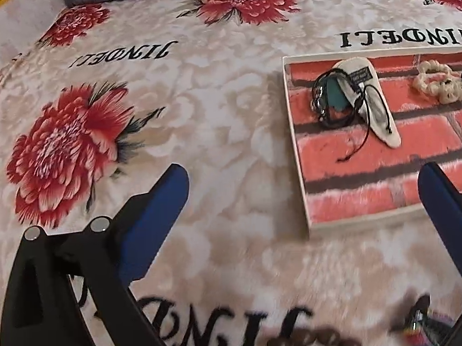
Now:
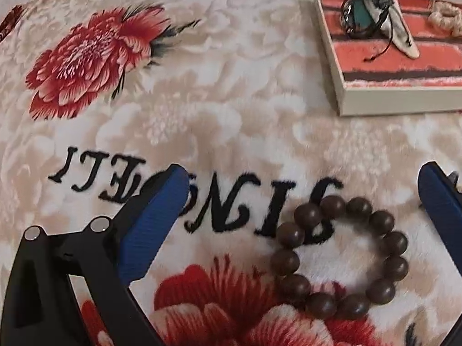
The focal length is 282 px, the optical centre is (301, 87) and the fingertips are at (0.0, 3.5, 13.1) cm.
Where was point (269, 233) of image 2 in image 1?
out of view
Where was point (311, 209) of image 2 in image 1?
[282, 343]
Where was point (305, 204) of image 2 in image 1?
[276, 337]
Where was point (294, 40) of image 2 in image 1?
[261, 137]
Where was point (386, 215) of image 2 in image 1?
[353, 344]
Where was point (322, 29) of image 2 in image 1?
[289, 126]
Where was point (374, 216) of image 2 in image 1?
[342, 344]
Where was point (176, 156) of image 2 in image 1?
[154, 282]
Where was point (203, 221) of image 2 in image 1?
[188, 345]
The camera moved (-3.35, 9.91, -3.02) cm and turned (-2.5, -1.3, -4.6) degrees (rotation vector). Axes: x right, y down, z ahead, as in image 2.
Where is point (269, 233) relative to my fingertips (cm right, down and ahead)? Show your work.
Same point in image 1: out of view, so can't triangulate
Depth ≈ 17.6 cm
Right of the camera ≈ -2.3 cm
Down from the camera ≈ 10.2 cm
From the fingertips = (right, down, depth) − fingertips = (-2.3, 10.2, 17.6) − (0.0, 3.5, 13.1) = (-2.3, 6.7, 4.5) cm
Between the fingers? no
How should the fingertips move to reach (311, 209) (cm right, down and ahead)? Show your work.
Same point in image 1: (282, 343)
Lens distortion: too large to triangulate
Depth ≈ 18.2 cm
Right of the camera ≈ 0.7 cm
Down from the camera ≈ 8.5 cm
From the fingertips = (right, down, depth) − fingertips = (0.7, 8.5, 18.2) − (0.0, 3.5, 13.1) = (0.7, 5.0, 5.1) cm
Between the fingers? no
